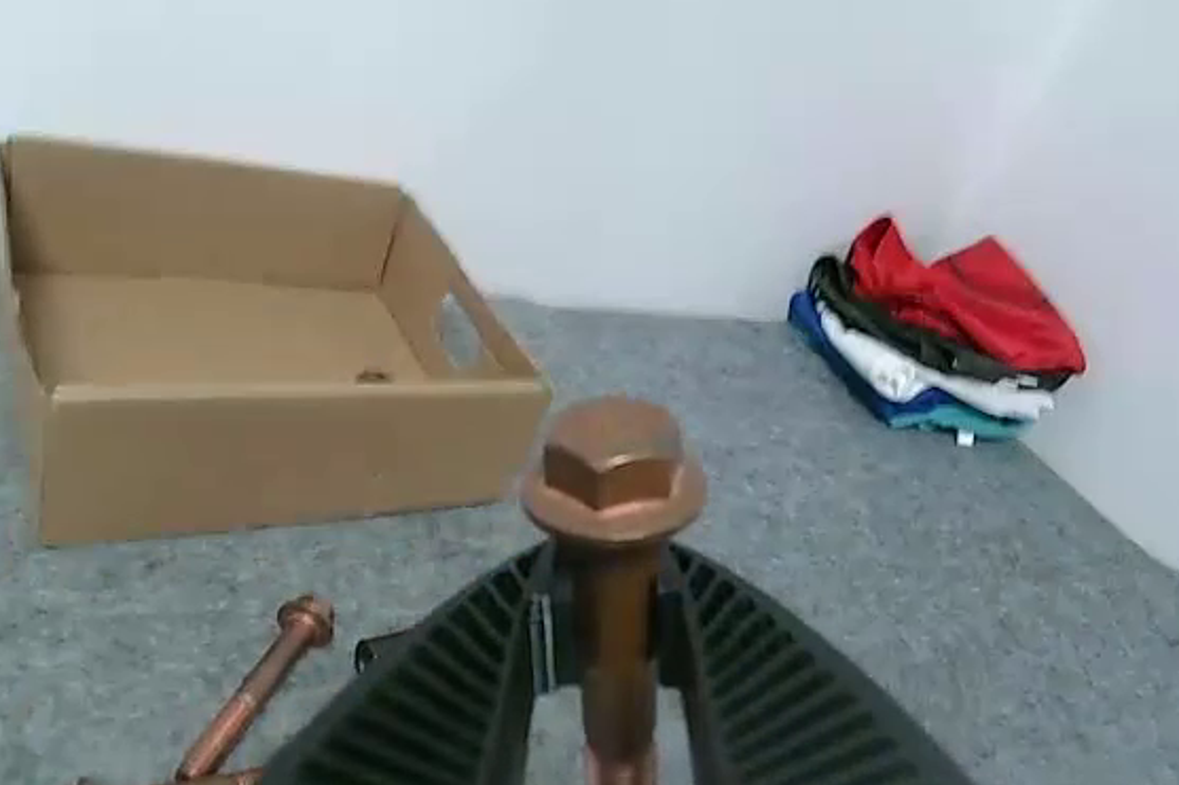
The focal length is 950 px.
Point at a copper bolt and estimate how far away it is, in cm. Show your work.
Position in the image: (303, 616)
Edge pixels: (208, 773), (320, 599)
Size in the image = sqrt((320 - 208)**2 + (773 - 599)**2) = 207 px
Real size ~ 6.7 cm
Depth = focal length * real size / size in the image = 950 * 6.7 / 207 = 30.7 cm
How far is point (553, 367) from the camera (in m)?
0.574
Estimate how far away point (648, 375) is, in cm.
61.3
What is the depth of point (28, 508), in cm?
34.6
